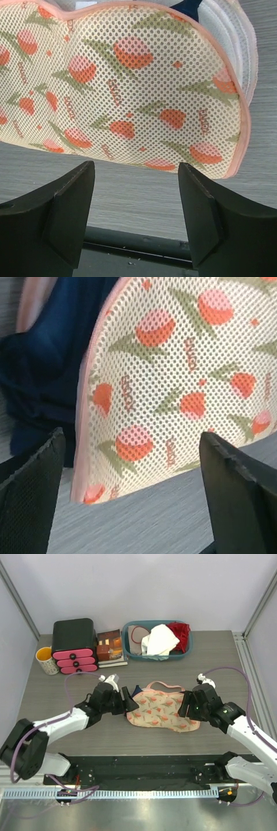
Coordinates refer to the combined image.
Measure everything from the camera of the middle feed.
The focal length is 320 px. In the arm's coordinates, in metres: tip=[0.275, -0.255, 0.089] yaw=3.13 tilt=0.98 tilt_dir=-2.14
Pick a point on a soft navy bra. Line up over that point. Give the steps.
Soft navy bra: at (60, 346)
Spot straight below the gripper: (105, 428)
Error right in the picture ~ -0.020 m
Error up in the picture ~ 0.042 m
Picture right, in the arm's axes = (cos(yaw), sin(yaw)) = (cos(3.13), sin(3.13)) = (-1.000, 0.012)
Picture up, in the arm's axes = (-sin(yaw), cos(yaw)) = (-0.012, -1.000)
Move = error right * picture right + error up * picture up = -0.020 * (-1.000, 0.012) + 0.042 * (-0.012, -1.000) = (0.019, -0.042) m
Goal = tip + move = (0.275, -0.255) + (0.019, -0.042) = (0.294, -0.297) m
Length of the move = sqrt(0.019**2 + (-0.042)**2) = 0.046 m
Lined up to begin with (within 0.02 m)? 0.046 >= 0.02, so no
